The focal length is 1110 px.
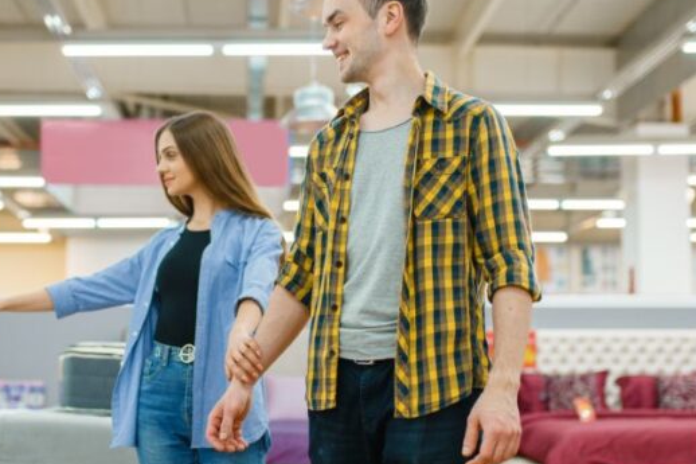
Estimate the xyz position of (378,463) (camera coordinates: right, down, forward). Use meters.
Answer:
(0.05, 0.37, 1.79)

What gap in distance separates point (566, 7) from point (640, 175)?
8.88 feet

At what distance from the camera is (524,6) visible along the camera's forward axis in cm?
1241

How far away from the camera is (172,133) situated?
2.41m

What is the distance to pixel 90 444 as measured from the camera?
8.67ft

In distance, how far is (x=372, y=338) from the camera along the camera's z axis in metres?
1.77

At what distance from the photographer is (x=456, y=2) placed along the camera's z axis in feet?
40.7

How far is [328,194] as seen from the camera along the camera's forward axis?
1.90 m

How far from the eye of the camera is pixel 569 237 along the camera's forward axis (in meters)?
23.4

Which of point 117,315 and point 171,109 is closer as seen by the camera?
point 117,315

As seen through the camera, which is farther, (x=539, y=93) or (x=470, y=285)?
(x=539, y=93)

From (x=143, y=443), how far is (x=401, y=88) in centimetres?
94

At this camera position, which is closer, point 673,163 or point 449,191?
point 449,191

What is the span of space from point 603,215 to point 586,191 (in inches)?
97.3

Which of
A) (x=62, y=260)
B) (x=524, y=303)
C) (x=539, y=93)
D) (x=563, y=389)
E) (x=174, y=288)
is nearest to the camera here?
(x=524, y=303)

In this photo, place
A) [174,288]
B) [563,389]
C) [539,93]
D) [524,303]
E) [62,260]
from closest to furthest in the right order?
[524,303] → [174,288] → [563,389] → [539,93] → [62,260]

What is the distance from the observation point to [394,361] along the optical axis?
174cm

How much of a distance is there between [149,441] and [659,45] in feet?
29.1

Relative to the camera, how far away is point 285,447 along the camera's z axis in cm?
566

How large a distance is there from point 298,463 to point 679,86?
8.82 metres

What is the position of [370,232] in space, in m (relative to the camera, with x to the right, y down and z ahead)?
(0.03, 0.00, 1.81)

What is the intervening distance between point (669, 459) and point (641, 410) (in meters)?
0.99

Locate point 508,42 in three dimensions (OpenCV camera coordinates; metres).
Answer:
(1.90, -2.26, 13.71)
